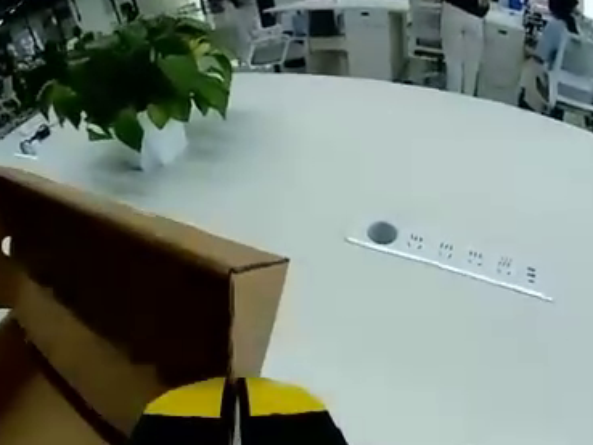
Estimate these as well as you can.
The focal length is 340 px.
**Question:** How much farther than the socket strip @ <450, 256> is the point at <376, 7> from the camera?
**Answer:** 200.6 cm behind.

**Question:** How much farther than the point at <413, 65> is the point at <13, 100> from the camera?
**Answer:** 113.9 cm behind.

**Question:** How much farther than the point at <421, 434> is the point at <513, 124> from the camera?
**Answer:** 39.7 cm behind.

